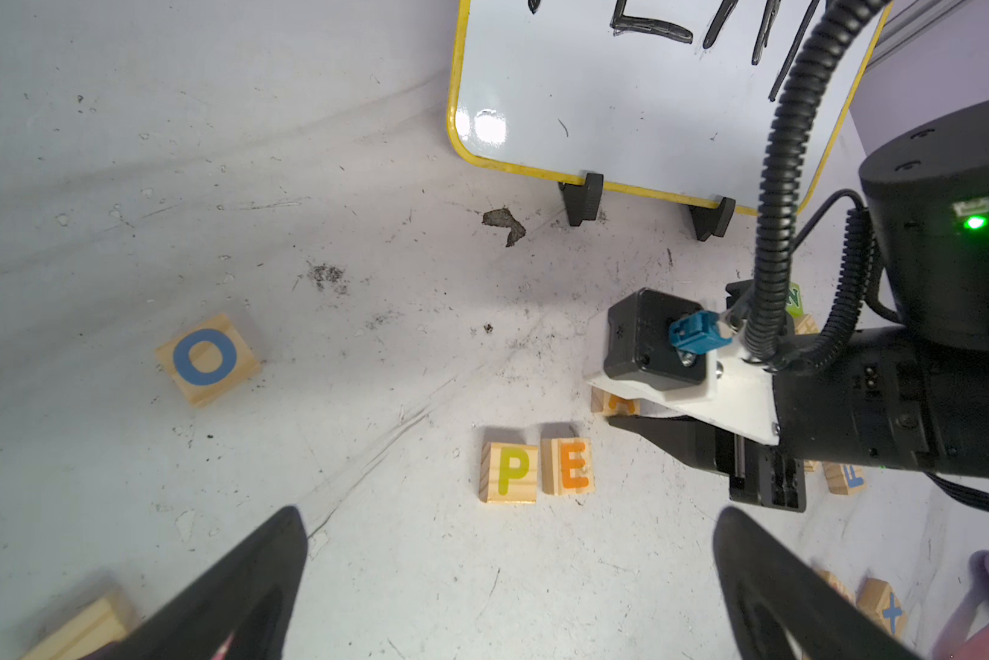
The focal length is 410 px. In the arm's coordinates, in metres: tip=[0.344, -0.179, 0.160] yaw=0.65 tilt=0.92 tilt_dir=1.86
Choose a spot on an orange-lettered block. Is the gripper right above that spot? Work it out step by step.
Orange-lettered block: pixel (566, 470)
Spot straight below the gripper: (405, 497)
Gap right in the picture ≈ 0.092 m
Gap up in the picture ≈ 0.012 m
Picture right, in the arm's axes = (cos(yaw), sin(yaw)) = (cos(0.65), sin(0.65)) = (0.796, 0.605)
Picture up, in the arm's axes = (-sin(yaw), cos(yaw)) = (-0.605, 0.796)
Move = gap right × picture right + gap up × picture up = 0.092 × (0.796, 0.605) + 0.012 × (-0.605, 0.796) = (0.066, 0.065) m
Goal = tip + move = (0.344, -0.179) + (0.066, 0.065) = (0.410, -0.114) m
Distance to move = √(0.066² + 0.065²) = 0.093 m
Lined up (within 0.02 m)? 0.093 ≥ 0.02, so no
